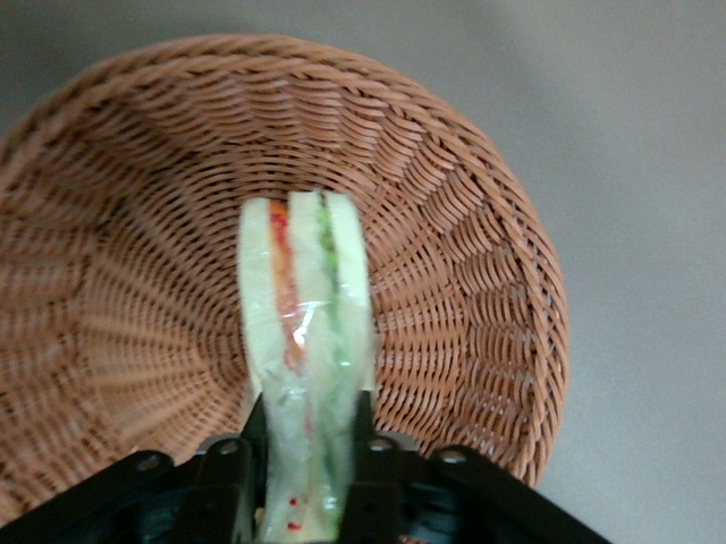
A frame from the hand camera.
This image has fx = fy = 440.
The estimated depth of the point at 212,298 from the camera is 23.9cm.
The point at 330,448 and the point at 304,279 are 5.7cm apart.
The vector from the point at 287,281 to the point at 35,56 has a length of 20.9cm.
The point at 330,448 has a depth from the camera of 14.0cm.
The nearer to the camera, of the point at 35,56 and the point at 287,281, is the point at 287,281.
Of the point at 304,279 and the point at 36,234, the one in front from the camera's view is the point at 304,279.
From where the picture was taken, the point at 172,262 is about 23.5cm away.
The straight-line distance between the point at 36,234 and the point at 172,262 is 6.2cm.
